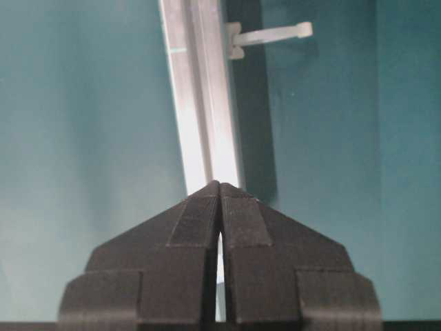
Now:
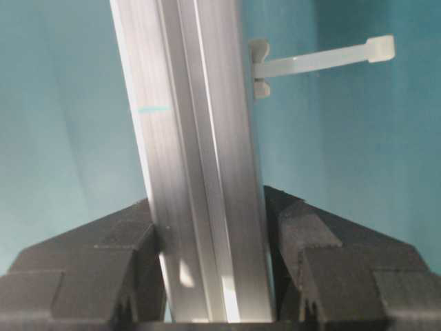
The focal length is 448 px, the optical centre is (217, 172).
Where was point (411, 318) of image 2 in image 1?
on the gripper
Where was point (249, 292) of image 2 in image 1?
out of view
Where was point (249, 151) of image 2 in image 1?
moved
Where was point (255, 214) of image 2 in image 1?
moved
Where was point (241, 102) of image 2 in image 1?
moved
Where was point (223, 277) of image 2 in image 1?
out of view
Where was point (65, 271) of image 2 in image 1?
on the gripper
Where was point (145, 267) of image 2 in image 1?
on the gripper
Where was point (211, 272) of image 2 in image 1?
out of view
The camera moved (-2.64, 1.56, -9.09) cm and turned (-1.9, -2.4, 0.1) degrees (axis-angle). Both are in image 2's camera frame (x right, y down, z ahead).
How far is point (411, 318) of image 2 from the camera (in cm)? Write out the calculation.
Same point in image 1: it moves with the camera, so can't triangulate
Depth ≈ 7.7 cm
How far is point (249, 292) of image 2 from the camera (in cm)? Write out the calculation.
Same point in image 1: out of view, so can't triangulate
Depth ≈ 12.8 cm
